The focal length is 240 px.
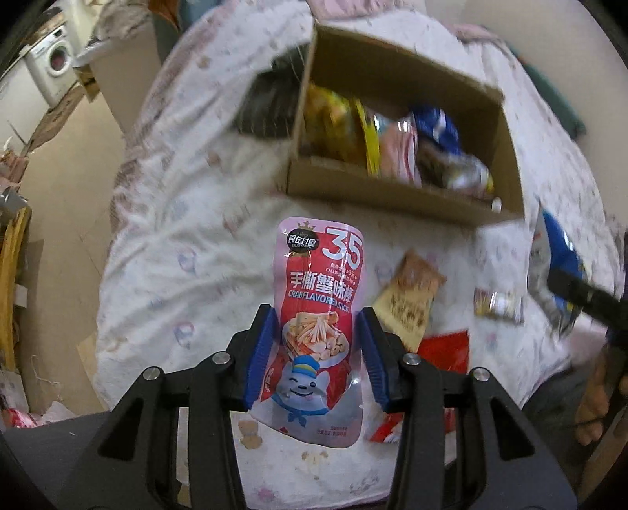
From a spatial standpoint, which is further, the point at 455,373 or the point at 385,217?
the point at 385,217

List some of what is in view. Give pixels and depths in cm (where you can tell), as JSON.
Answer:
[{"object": "cardboard box", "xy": [385, 196], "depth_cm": 22.2}, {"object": "tan snack packet", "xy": [412, 298], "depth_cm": 21.9}, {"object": "floor", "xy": [59, 235]}, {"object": "pink crab stick pouch", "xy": [318, 290], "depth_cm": 10.6}, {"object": "red pack", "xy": [448, 353], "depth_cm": 18.1}]

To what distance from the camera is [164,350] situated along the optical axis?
0.176m

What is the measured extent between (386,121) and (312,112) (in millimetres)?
78

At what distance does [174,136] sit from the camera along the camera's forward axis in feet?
0.844

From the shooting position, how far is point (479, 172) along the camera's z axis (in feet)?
0.744

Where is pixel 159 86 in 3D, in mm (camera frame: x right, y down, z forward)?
(-273, -289, 281)

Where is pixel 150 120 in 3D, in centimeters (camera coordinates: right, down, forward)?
(-26.9, -21.4, 28.3)

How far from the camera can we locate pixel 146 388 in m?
0.054

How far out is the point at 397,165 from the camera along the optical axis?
0.227m

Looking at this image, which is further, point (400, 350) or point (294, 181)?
point (294, 181)

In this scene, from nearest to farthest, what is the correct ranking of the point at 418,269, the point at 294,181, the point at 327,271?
the point at 327,271
the point at 294,181
the point at 418,269

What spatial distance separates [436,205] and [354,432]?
21.4 centimetres

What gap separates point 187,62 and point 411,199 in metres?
0.399

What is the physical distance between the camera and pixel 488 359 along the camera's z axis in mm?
217

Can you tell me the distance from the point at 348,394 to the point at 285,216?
178 millimetres

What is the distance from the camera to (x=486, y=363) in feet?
0.706

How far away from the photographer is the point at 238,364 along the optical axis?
74 mm
